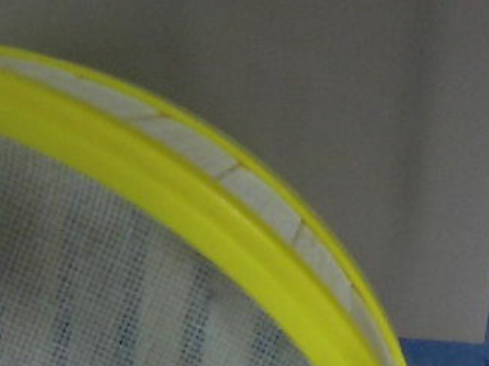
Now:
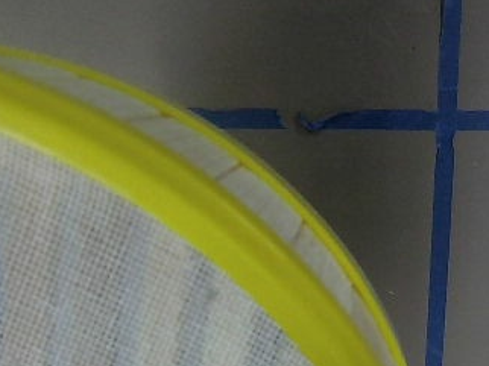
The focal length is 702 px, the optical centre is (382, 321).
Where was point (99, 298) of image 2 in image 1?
moved
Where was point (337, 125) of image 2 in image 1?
out of view
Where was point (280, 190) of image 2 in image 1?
moved
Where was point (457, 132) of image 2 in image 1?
out of view
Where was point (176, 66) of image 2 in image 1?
out of view
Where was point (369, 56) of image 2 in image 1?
out of view
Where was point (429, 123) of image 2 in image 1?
out of view
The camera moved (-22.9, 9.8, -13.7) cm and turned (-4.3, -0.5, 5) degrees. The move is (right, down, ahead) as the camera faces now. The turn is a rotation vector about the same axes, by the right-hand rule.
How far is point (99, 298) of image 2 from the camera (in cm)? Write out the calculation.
Match in image 1: it moved, so can't triangulate
Depth by eye ~ 17.9 cm
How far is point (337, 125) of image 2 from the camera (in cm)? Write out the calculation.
Match in image 1: out of view, so can't triangulate
Depth by eye ~ 35.8 cm
